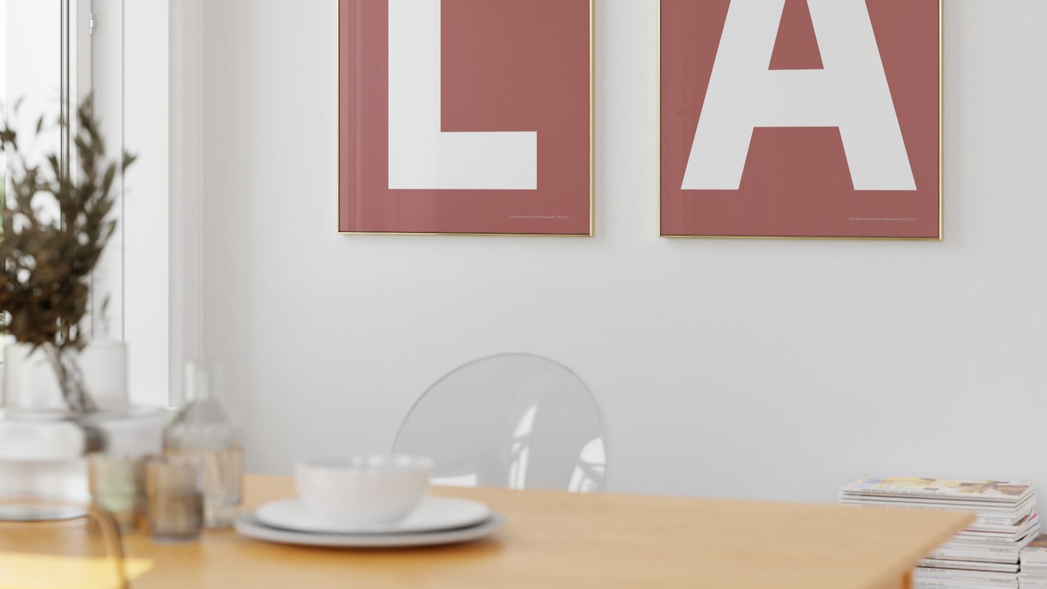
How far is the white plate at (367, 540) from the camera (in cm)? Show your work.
Endpoints: (235, 530), (498, 530)
Physical span ≈ 30.7 cm
Apparent span = 498 - 235 = 263 px
Focal length ≈ 1530 px
Distance from the camera = focal length × physical span / apparent span = 1530 × 30.7 / 263 = 178.6 cm
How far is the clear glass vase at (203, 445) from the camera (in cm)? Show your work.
Endpoints: (185, 365), (240, 505)
Physical span ≈ 18.7 cm
Apparent span = √((240 - 185)² + (505 - 365)²) = 150 px
Distance from the camera = focal length × physical span / apparent span = 1530 × 18.7 / 150 = 190.7 cm
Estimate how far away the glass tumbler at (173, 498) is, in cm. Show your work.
Endpoints: (173, 456), (173, 540)
Physical span ≈ 10.1 cm
Apparent span = 540 - 456 = 84 px
Distance from the camera = focal length × physical span / apparent span = 1530 × 10.1 / 84 = 184.0 cm
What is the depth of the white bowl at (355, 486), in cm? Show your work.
Endpoints: (297, 497), (430, 485)
Physical span ≈ 15.8 cm
Apparent span = √((430 - 297)² + (497 - 485)²) = 134 px
Distance from the camera = focal length × physical span / apparent span = 1530 × 15.8 / 134 = 180.4 cm
